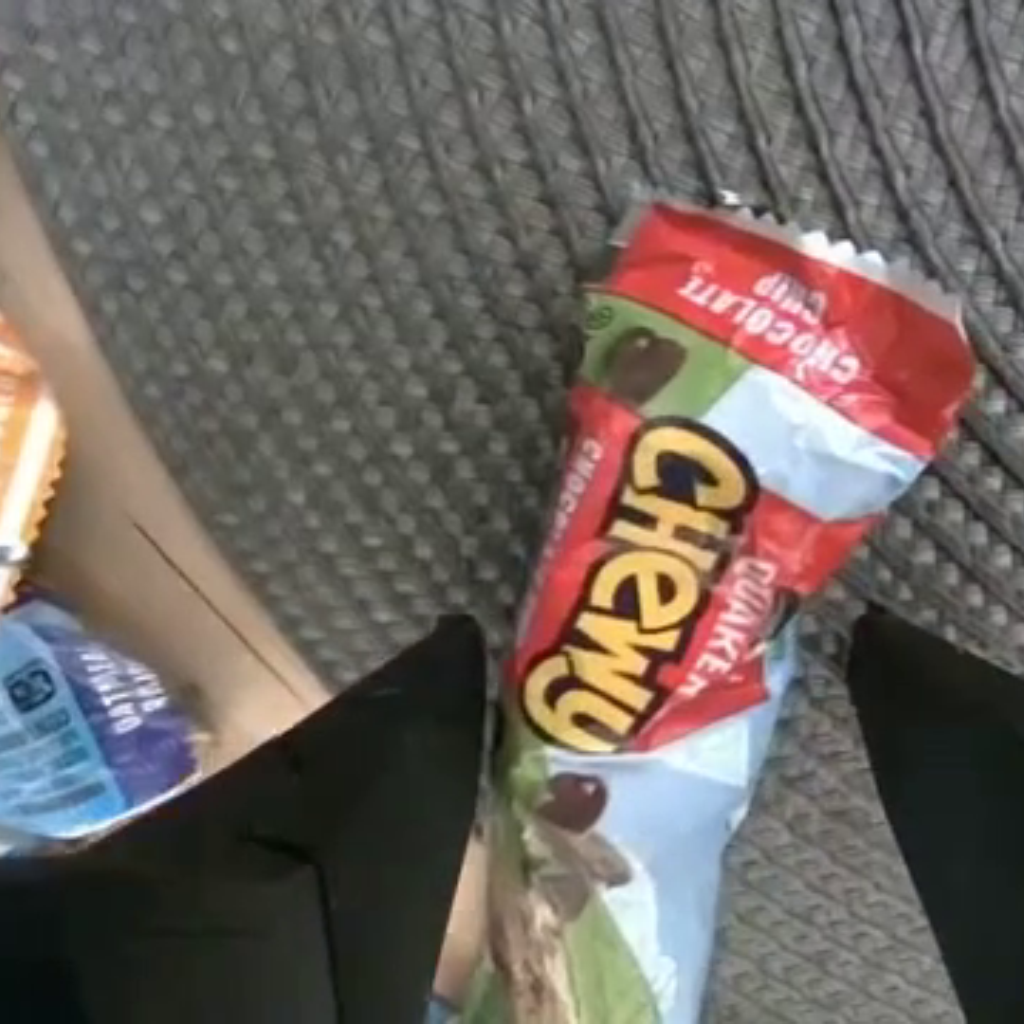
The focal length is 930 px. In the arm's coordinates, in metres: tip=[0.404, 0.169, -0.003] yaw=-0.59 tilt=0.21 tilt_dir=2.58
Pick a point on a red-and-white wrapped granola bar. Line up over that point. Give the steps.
Red-and-white wrapped granola bar: pixel (695, 541)
Spot straight below the gripper: (696, 659)
Offset right in the picture ≈ 0.002 m
Offset up in the picture ≈ 0.023 m
Picture right, in the arm's axes = (cos(yaw), sin(yaw)) = (cos(-0.59), sin(-0.59)) = (0.831, -0.556)
Picture up, in the arm's axes = (-sin(yaw), cos(yaw)) = (0.556, 0.831)
Move = offset right × picture right + offset up × picture up = 0.002 × (0.831, -0.556) + 0.023 × (0.556, 0.831) = (0.014, 0.018) m
Target = tip + move = (0.404, 0.169) + (0.014, 0.018) = (0.418, 0.187) m
Distance to move = √(0.014² + 0.018²) = 0.023 m
Lined up before moving (within 0.02 m)? 0.023 ≥ 0.02, so no
